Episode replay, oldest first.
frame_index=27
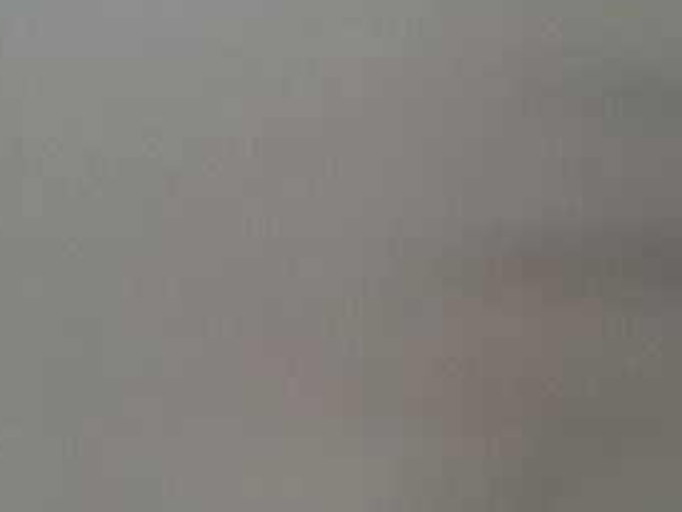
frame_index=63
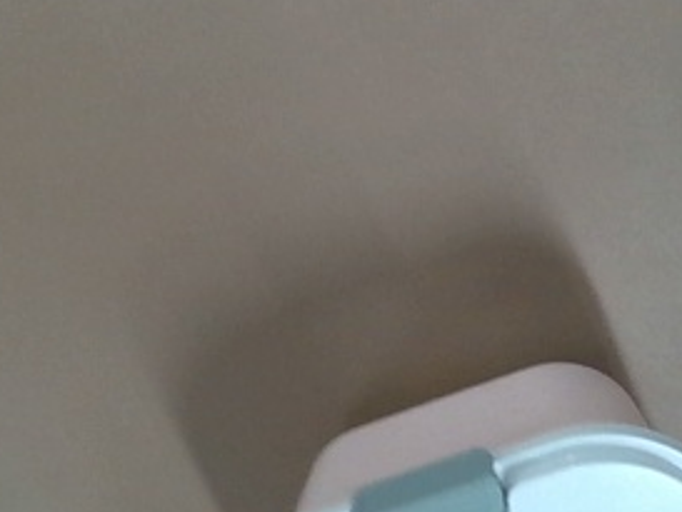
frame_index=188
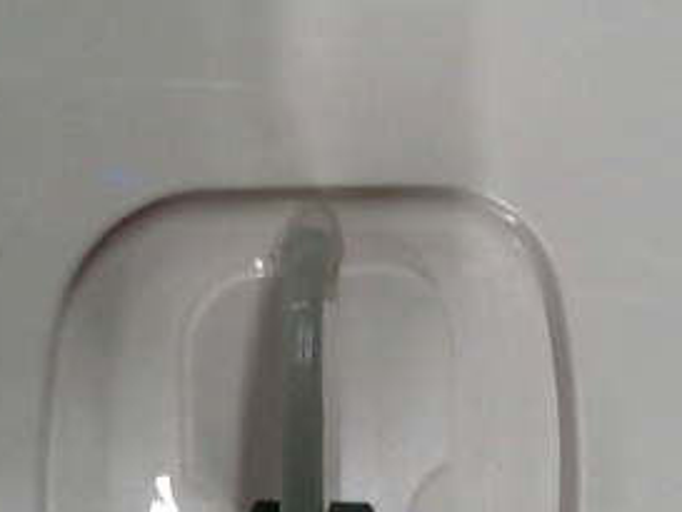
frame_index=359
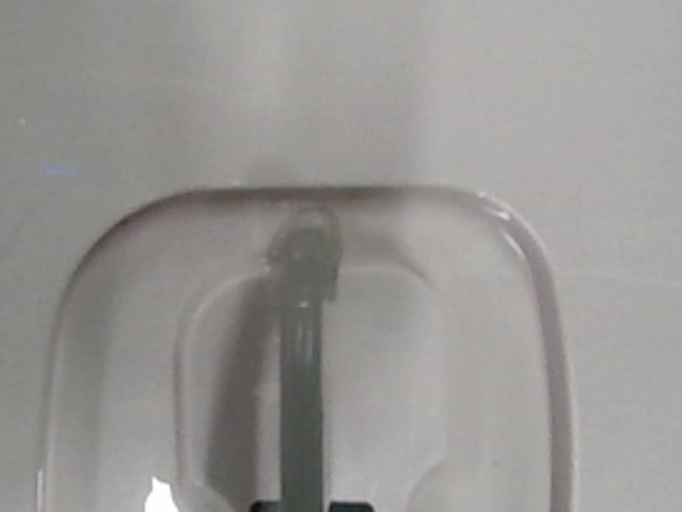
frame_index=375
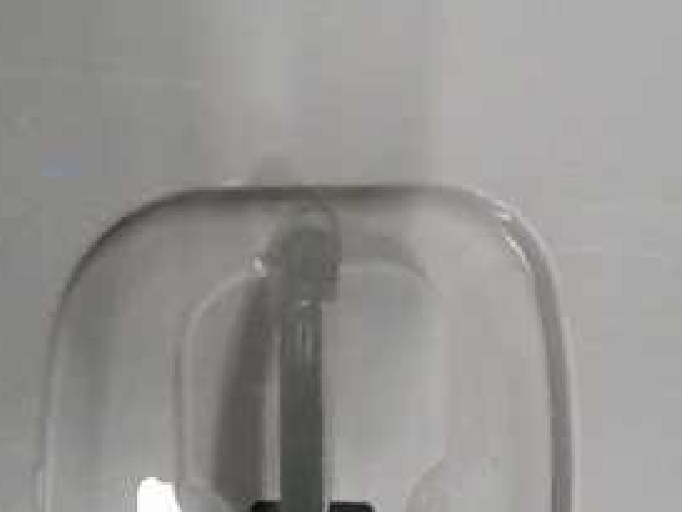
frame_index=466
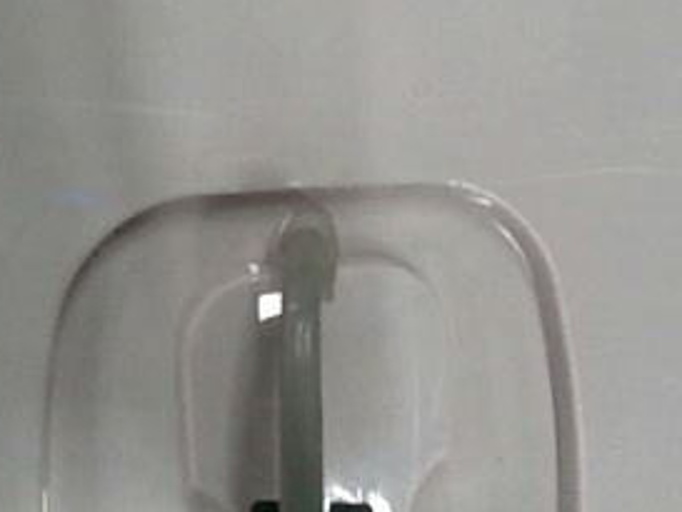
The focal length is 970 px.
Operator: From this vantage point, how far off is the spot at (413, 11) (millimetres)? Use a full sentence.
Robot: Judging by eye, the spot at (413, 11) is 175 millimeters from the camera.
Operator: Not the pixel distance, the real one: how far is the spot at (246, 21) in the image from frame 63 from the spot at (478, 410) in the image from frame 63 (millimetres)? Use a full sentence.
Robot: A straight line from the spot at (246, 21) in the image from frame 63 to the spot at (478, 410) in the image from frame 63 would be 240 millimeters long.
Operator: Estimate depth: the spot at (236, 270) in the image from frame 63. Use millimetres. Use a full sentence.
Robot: Judging by eye, the spot at (236, 270) in the image from frame 63 is 553 millimeters from the camera.
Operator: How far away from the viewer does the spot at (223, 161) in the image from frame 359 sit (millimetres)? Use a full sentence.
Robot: Seen from the camera, the spot at (223, 161) in the image from frame 359 lies at a depth of 183 millimeters.
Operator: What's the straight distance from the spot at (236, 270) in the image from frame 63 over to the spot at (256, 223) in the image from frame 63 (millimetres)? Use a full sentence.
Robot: The straight-line distance between the spot at (236, 270) in the image from frame 63 and the spot at (256, 223) in the image from frame 63 is 31 millimeters.
